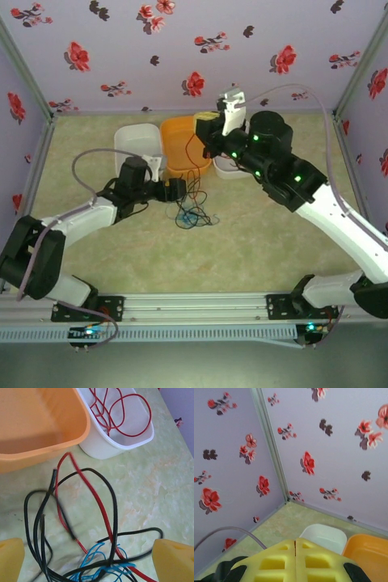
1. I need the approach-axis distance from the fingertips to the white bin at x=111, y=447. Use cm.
17.3
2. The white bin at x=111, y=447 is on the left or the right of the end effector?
right
